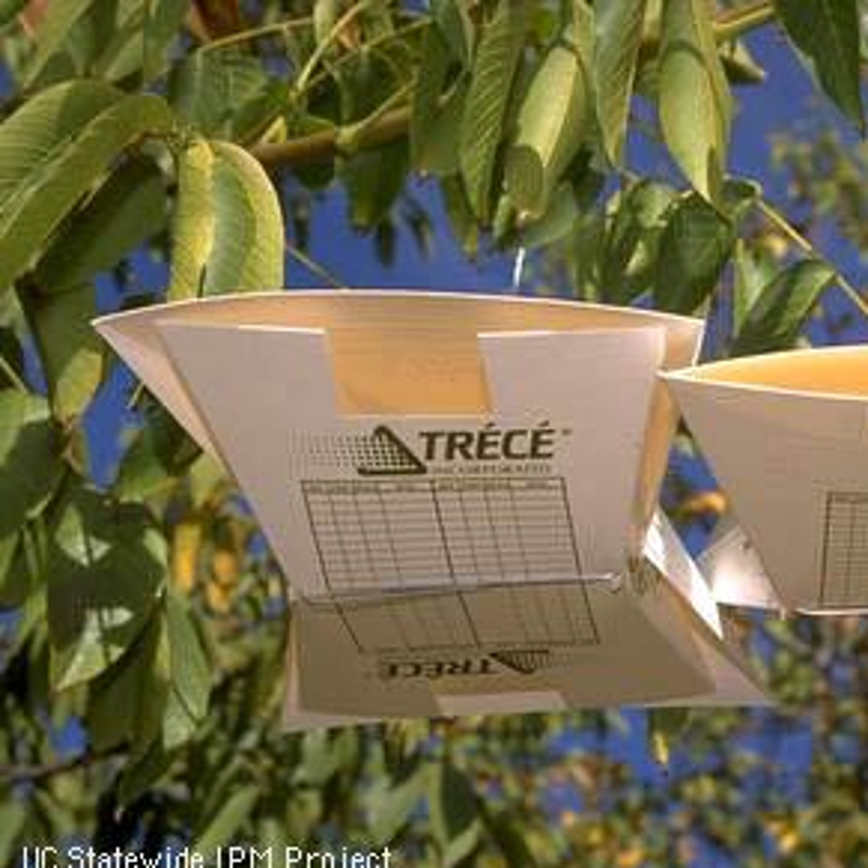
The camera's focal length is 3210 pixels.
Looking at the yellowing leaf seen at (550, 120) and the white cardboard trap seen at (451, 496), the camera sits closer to the white cardboard trap.
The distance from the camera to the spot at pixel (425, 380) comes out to 1.11 m.
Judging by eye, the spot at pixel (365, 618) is 1.21 m from the camera.
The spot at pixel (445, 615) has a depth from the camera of 1.20 m.
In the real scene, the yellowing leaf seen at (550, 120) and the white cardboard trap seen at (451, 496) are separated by 0.28 m, point to point.
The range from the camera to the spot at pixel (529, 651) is 1.24 m.
